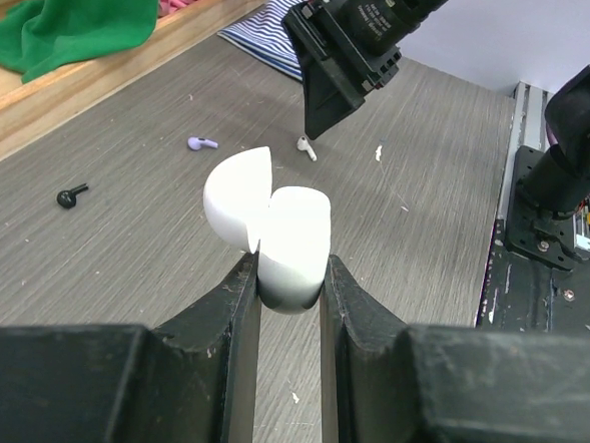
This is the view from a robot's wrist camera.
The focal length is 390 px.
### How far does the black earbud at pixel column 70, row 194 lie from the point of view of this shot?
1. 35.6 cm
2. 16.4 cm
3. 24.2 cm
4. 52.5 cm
1

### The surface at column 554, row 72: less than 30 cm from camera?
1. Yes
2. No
2

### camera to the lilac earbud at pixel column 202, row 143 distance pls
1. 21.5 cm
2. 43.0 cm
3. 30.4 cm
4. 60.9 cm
2

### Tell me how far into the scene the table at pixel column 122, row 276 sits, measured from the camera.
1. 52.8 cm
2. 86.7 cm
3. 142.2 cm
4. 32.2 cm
4

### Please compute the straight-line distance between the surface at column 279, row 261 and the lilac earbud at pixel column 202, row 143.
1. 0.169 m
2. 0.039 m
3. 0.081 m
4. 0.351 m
4

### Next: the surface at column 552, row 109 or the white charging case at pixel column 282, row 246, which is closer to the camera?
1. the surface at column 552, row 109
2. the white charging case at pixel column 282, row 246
2

